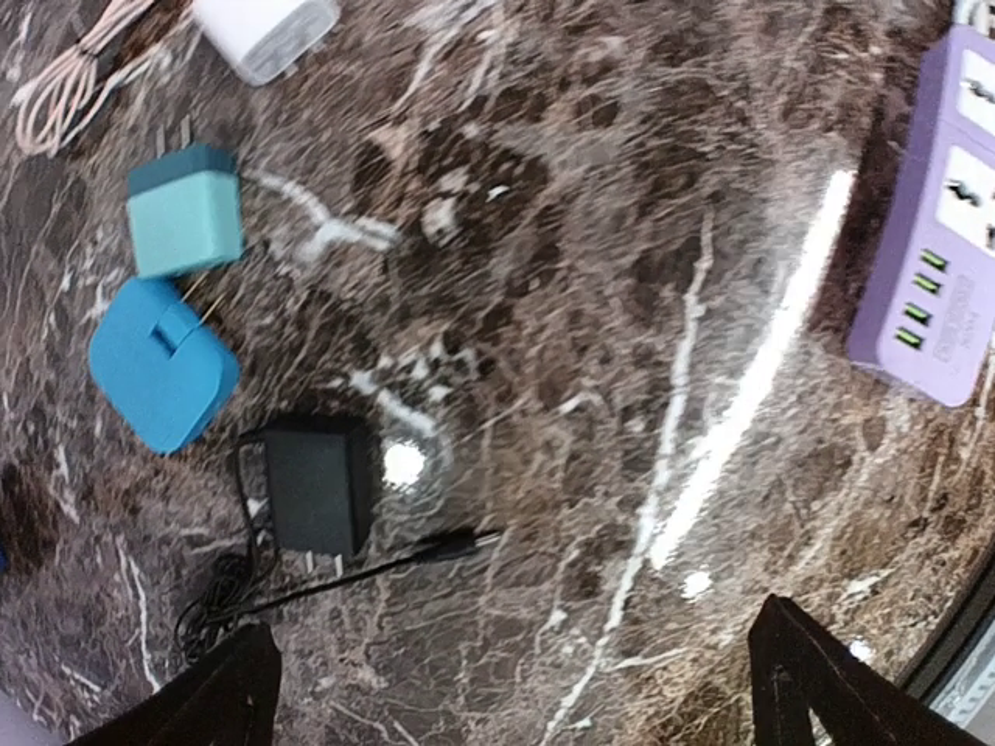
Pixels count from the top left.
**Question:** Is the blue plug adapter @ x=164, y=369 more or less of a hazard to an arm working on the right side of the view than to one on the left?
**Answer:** less

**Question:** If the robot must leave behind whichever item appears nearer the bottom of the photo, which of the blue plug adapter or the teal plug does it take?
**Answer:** the teal plug

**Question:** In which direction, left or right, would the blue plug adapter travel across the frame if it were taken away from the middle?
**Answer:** left

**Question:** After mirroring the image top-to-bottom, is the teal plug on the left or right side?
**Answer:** left

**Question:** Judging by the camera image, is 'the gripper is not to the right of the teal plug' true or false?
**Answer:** false

